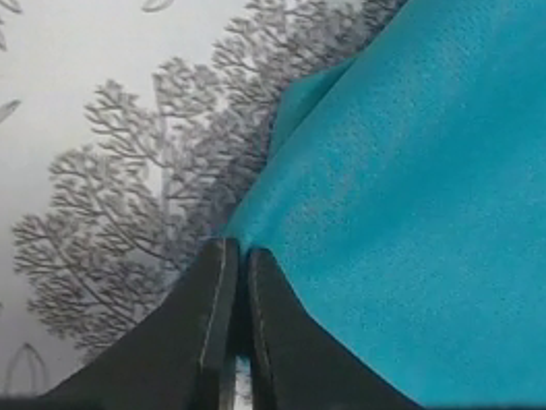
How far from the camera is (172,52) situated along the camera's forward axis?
15.2cm

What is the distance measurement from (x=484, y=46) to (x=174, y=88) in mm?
70

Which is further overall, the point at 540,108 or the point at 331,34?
the point at 540,108

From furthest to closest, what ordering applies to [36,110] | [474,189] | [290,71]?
1. [474,189]
2. [290,71]
3. [36,110]

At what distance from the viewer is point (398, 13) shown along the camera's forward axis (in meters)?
0.172

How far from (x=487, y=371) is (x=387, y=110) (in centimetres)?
7.0

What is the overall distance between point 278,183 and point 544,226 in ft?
0.251

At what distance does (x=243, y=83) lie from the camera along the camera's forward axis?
0.529ft

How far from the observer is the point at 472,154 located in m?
0.184

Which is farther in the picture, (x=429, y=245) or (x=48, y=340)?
(x=429, y=245)

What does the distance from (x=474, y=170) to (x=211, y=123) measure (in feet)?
0.208

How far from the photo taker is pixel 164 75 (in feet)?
0.500

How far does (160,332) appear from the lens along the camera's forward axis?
0.099 m

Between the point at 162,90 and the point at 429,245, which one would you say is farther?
the point at 429,245

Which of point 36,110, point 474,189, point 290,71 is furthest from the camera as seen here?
point 474,189

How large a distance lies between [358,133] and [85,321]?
2.58 inches

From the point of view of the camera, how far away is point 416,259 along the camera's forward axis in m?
0.182

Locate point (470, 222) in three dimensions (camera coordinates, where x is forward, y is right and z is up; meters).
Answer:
(0.187, 0.045, -0.004)

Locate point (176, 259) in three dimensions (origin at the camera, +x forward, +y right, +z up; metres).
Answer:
(0.163, -0.019, -0.011)

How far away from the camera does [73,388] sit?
0.082 m

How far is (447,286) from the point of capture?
0.186m

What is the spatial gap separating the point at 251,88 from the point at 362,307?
5.3 cm

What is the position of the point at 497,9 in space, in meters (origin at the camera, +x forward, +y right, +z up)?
(0.177, 0.049, 0.043)
